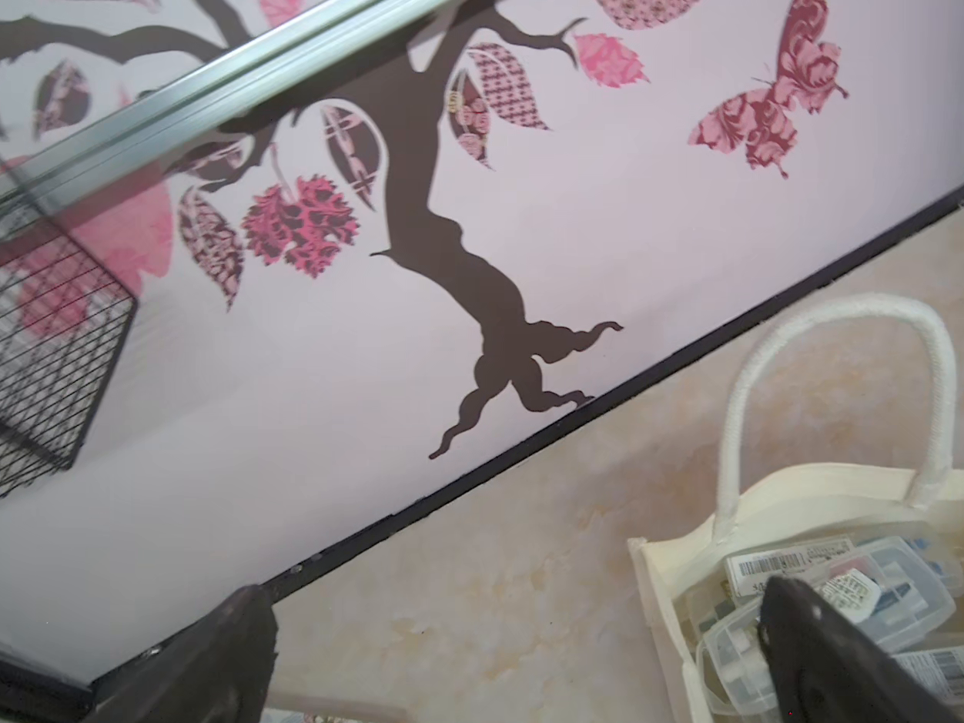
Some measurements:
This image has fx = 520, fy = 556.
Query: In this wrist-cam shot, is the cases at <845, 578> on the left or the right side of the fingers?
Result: right
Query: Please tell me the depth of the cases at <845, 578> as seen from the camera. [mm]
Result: 297 millimetres
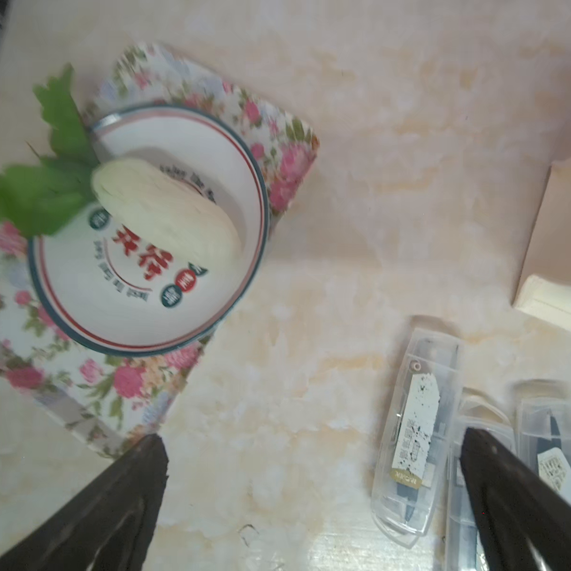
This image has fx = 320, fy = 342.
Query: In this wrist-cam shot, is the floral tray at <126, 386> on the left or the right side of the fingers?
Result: left
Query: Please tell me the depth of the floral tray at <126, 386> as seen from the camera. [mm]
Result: 259 millimetres
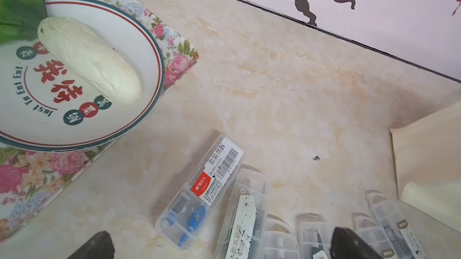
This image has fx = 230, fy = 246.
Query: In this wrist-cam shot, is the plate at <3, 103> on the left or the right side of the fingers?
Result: left
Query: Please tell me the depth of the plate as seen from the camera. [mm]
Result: 227 millimetres
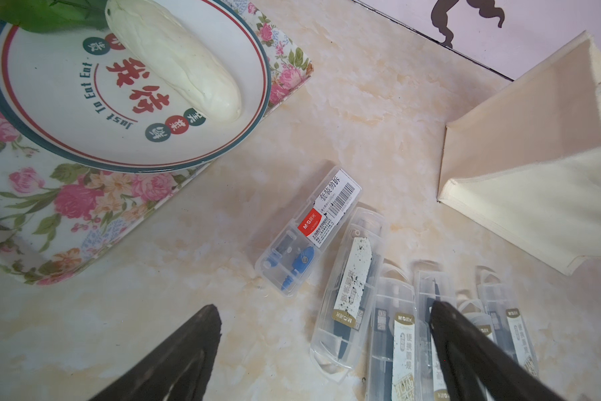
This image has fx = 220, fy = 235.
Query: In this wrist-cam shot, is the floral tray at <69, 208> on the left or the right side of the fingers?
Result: left
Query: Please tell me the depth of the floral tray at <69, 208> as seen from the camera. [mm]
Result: 164 millimetres
